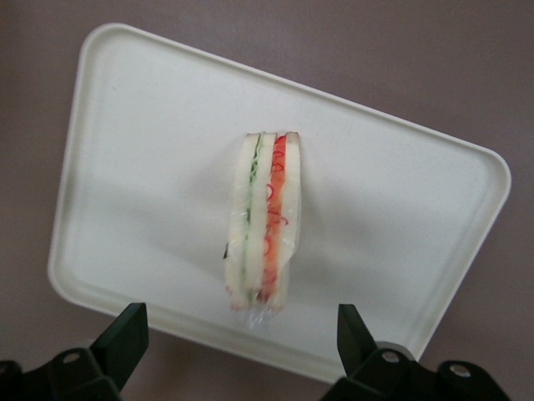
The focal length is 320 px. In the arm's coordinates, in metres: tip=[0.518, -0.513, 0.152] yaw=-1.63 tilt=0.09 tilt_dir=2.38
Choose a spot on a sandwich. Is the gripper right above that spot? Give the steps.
Sandwich: at (263, 221)
Spot straight below the gripper: (255, 264)
Offset right in the picture ≈ 0.004 m
Offset up in the picture ≈ 0.022 m
Picture right, in the arm's axes = (cos(yaw), sin(yaw)) = (cos(-1.63), sin(-1.63)) = (-0.059, -0.998)
Picture up, in the arm's axes = (-sin(yaw), cos(yaw)) = (0.998, -0.059)
Move = offset right * picture right + offset up * picture up = 0.004 * (-0.059, -0.998) + 0.022 * (0.998, -0.059) = (0.022, -0.005) m
Target = tip + move = (0.518, -0.513) + (0.022, -0.005) = (0.540, -0.518) m
Length of the move = sqrt(0.022^2 + (-0.005)^2) = 0.023 m
Lined up (within 0.02 m)? 0.023 >= 0.02, so no
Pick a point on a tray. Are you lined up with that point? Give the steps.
Tray: at (393, 209)
Spot straight below the gripper: (255, 264)
Offset right in the picture ≈ 0.119 m
Offset up in the picture ≈ 0.015 m
Picture right, in the arm's axes = (cos(yaw), sin(yaw)) = (cos(-1.63), sin(-1.63)) = (-0.059, -0.998)
Picture up, in the arm's axes = (-sin(yaw), cos(yaw)) = (0.998, -0.059)
Move = offset right * picture right + offset up * picture up = 0.119 * (-0.059, -0.998) + 0.015 * (0.998, -0.059) = (0.008, -0.120) m
Target = tip + move = (0.518, -0.513) + (0.008, -0.120) = (0.526, -0.633) m
Length of the move = sqrt(0.008^2 + (-0.120)^2) = 0.120 m
Lined up (within 0.02 m)? 0.120 >= 0.02, so no
